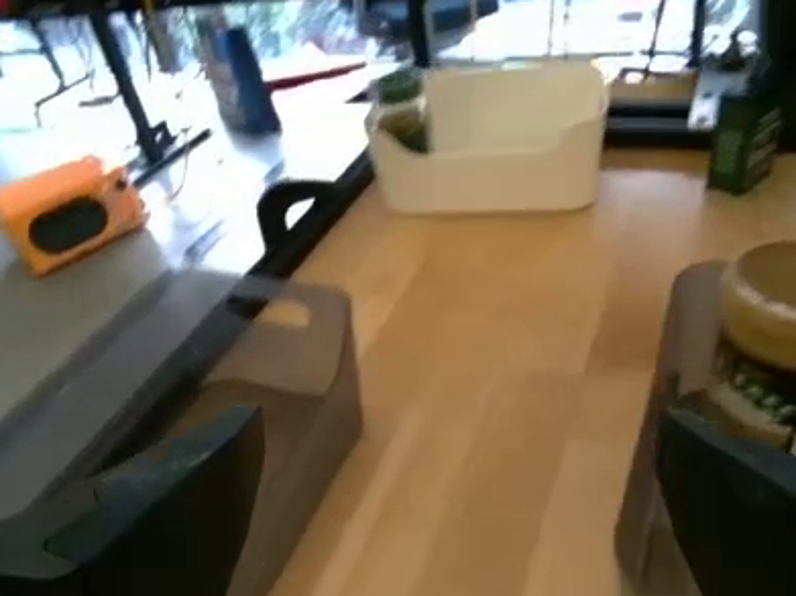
Question: how long is the green-lidded jar at (402, 102)
Answer in cm. Round it. Leave out the unit.
Answer: 6

Question: Would the green-lidded jar at (402, 102) go between two walls 6 cm apart? True or false?
Answer: True.

Question: How far off is the green-lidded jar at (402, 102) from whoever took this picture (cm)? Round it. Leave out the unit.
Answer: 52

